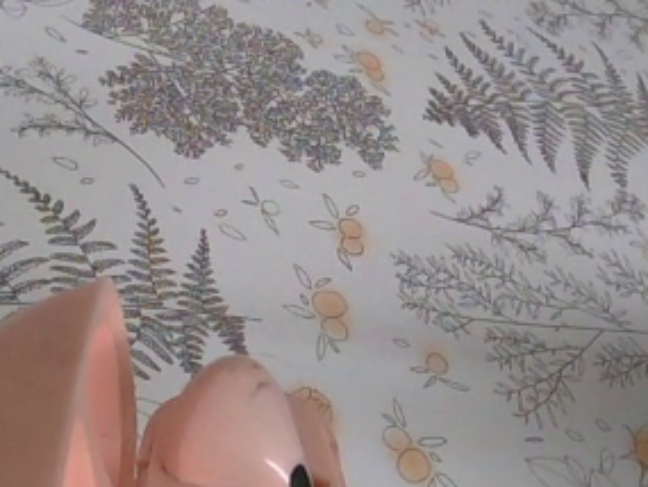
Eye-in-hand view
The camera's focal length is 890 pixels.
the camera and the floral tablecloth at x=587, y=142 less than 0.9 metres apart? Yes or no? Yes
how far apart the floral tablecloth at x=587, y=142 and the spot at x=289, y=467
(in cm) 37.8
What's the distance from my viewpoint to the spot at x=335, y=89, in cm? 37.5
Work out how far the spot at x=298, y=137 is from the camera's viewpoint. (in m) 0.348
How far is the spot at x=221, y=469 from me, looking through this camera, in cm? 8.1
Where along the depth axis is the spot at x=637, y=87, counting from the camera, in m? 0.482
